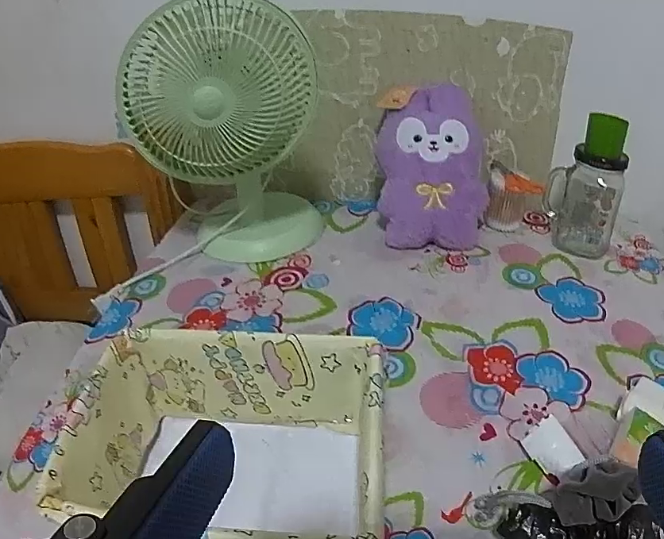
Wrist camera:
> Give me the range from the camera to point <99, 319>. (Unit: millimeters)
Roughly 518 millimeters.
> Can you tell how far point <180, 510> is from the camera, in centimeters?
Roughly 9 centimeters.
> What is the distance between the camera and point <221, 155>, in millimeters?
Roughly 496 millimeters.
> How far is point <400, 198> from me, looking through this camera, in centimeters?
Roughly 59 centimeters.
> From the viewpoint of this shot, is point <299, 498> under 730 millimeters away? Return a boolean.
True
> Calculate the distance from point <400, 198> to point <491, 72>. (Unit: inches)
Roughly 9 inches.
